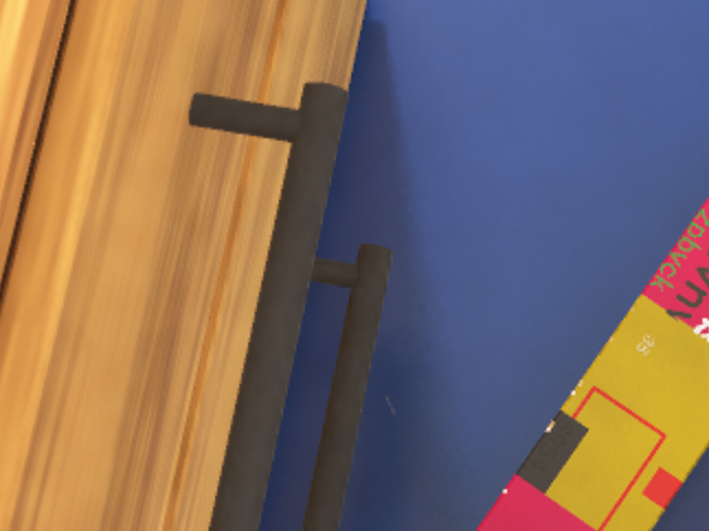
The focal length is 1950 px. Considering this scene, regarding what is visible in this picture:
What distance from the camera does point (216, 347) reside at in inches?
21.25

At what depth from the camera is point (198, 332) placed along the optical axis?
0.512m

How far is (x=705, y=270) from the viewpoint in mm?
650

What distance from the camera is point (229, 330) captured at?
555 mm

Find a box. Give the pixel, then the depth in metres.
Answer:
[672,371], 0.644 metres
